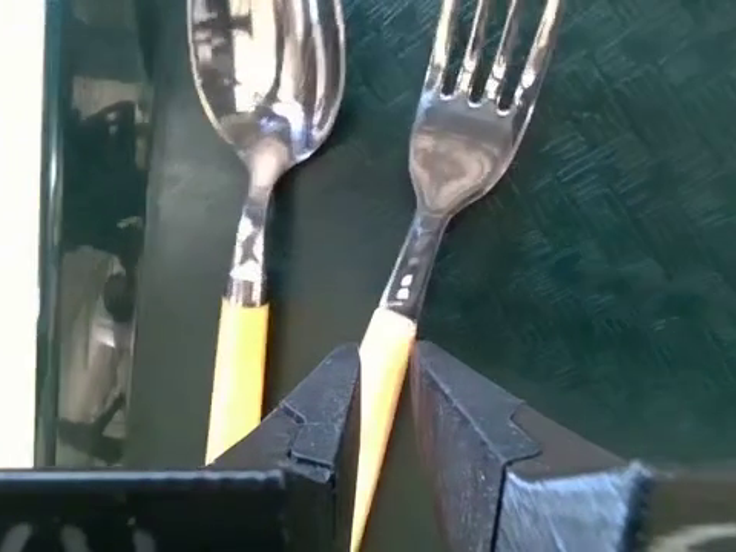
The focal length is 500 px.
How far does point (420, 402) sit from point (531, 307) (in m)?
0.04

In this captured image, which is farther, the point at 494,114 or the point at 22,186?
the point at 22,186

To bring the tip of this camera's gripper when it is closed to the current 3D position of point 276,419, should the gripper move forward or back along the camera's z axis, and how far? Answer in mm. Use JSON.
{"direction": "back", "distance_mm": 42}

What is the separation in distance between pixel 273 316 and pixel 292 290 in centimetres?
1.0

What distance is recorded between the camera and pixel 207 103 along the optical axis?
0.12m

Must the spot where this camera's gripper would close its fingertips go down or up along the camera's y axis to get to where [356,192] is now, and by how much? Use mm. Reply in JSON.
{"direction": "up", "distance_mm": 39}

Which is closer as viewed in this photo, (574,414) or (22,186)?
(574,414)

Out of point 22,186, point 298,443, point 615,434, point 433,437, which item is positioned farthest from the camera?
point 22,186

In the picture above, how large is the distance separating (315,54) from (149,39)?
54 millimetres

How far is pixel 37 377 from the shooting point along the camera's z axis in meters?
0.15

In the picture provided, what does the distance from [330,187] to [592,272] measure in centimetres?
6.4

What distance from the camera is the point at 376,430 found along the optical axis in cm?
12.5

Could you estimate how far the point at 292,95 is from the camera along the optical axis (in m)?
0.12

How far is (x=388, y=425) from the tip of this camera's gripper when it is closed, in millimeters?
26

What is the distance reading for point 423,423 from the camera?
3.71 inches

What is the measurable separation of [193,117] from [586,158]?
101mm

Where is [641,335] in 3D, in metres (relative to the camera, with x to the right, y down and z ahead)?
(0.058, 0.013, 0.108)

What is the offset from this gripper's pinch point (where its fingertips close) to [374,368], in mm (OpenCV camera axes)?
(-4, 4, 12)

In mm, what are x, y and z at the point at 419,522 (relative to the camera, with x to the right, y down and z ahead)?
(14, 67, 134)

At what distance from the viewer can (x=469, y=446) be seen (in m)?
0.07

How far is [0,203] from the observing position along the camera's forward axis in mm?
176

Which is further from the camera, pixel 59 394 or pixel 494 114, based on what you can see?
pixel 59 394

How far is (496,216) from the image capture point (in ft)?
0.37

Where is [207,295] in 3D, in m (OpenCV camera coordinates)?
(-0.048, 0.006, 0.146)

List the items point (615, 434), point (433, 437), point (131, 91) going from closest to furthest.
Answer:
1. point (433, 437)
2. point (615, 434)
3. point (131, 91)

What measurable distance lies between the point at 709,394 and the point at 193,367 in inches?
5.27

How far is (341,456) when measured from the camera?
6.2cm
